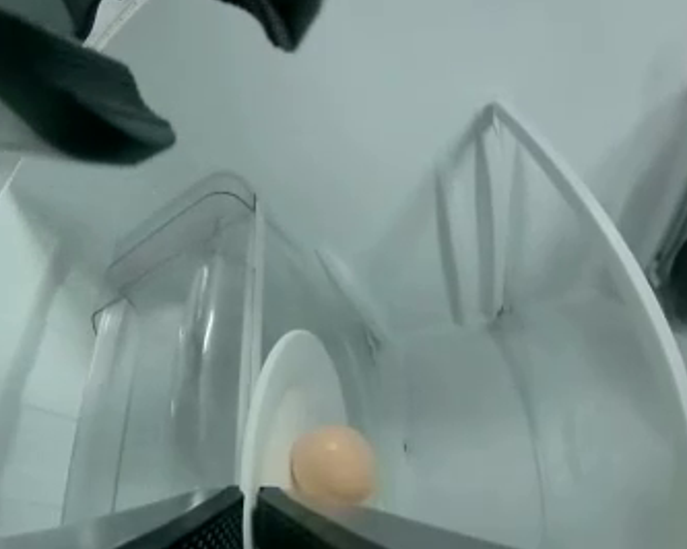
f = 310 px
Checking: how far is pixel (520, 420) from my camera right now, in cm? Close to 32.6 centimeters.
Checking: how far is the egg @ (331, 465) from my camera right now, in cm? Close to 12.5 centimeters.
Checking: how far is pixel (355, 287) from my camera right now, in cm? Close to 32.0 centimeters.
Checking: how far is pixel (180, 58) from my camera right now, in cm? Close to 14.1 centimeters.
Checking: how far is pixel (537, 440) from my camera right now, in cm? Close to 30.6 centimeters.
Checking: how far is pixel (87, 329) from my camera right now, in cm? Close to 18.9 centimeters.
